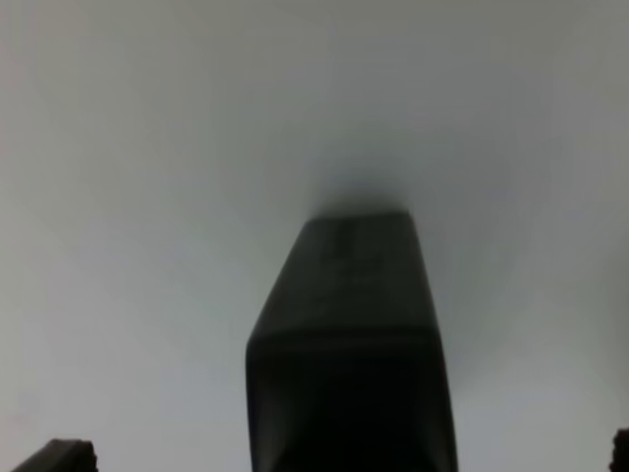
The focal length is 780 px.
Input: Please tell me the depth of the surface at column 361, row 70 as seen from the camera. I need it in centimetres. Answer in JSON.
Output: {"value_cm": 22.1}
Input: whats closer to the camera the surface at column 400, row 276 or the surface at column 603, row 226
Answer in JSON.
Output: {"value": "surface at column 400, row 276"}
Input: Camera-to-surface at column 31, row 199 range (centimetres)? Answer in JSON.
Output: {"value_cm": 23.9}
